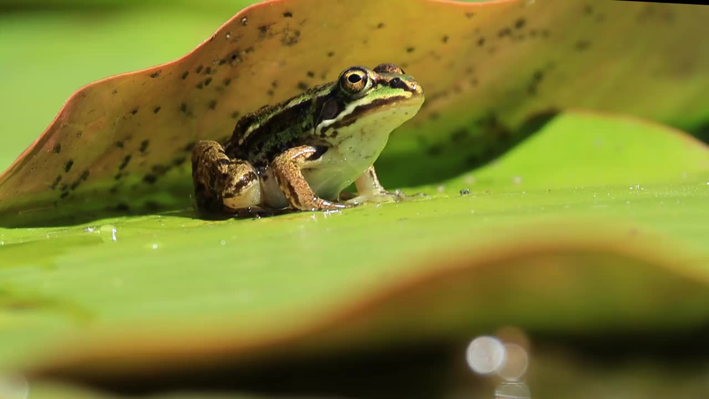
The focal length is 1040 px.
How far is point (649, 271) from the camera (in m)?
0.113
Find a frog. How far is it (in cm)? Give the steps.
Position in the image: (308, 148)
Endpoints: (195, 197), (423, 97)
Size in the image = √((423 - 195)² + (197 - 97)²) = 249 px
Actual size ≈ 5.0 cm
Distance from the camera = focal length × actual size / size in the image = 1040 × 5.0 / 249 = 20.9 cm
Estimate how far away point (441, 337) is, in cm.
11.2
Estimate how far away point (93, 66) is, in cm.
21.7
